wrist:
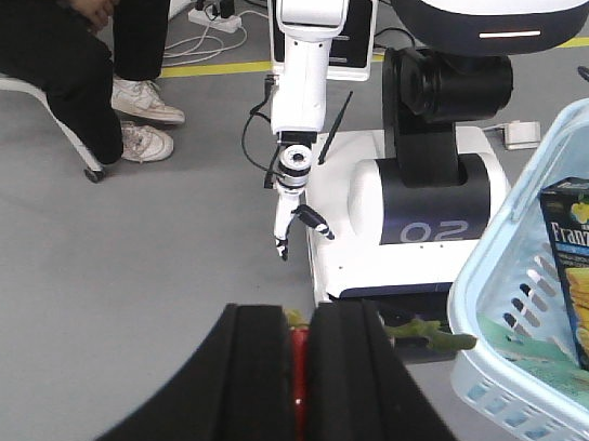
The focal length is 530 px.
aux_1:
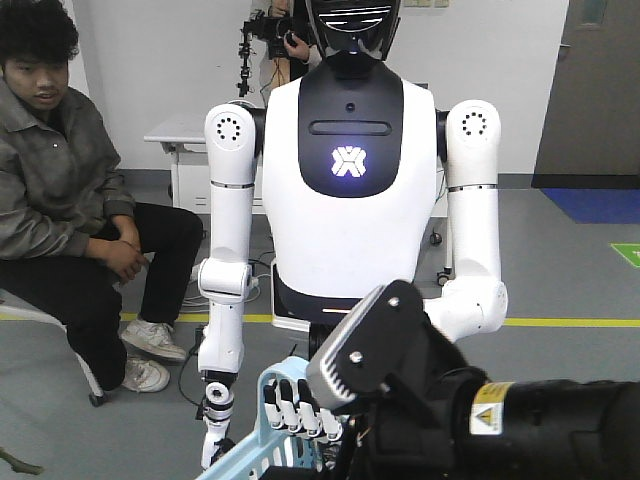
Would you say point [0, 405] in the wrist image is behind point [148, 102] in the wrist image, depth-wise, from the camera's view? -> no
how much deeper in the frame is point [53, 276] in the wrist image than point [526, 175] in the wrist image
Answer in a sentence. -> Along the optical axis, point [53, 276] in the wrist image is offset behind point [526, 175] in the wrist image by 1.02 m.
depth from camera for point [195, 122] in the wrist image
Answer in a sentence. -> Point [195, 122] in the wrist image sits 1.80 m from the camera.
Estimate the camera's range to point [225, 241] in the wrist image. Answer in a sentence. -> The camera sees point [225, 241] in the wrist image at a depth of 1.48 m.
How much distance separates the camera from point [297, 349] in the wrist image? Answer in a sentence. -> Point [297, 349] in the wrist image lies at roughly 0.10 m from the camera.
